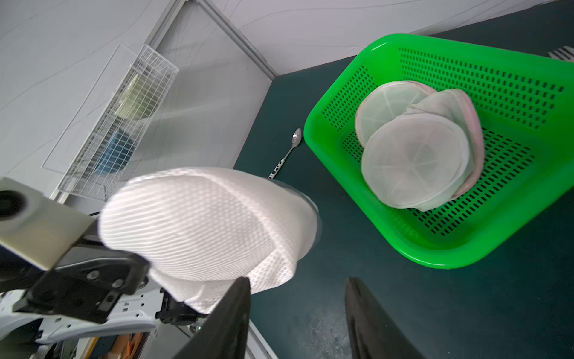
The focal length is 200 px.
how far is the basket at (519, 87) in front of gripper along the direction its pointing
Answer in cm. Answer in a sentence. Projected onto the approach axis, the distance from the fingertips to the basket at (519, 87) comes to 22.1 cm.
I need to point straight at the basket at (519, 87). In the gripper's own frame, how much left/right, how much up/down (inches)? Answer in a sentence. It's 11.4 in to the right and 2.6 in up in the gripper's frame.
